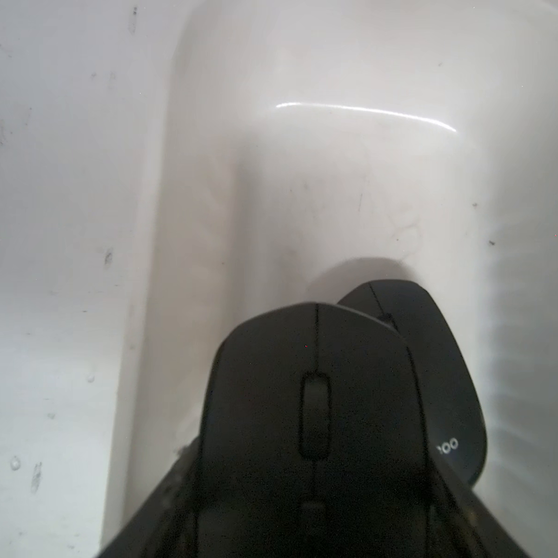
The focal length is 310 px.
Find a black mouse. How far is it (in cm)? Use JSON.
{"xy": [313, 410], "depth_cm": 7.2}
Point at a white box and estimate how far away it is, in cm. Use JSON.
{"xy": [541, 241], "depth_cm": 13.8}
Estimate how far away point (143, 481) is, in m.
0.085
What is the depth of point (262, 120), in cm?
15.7
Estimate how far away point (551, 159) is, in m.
0.136
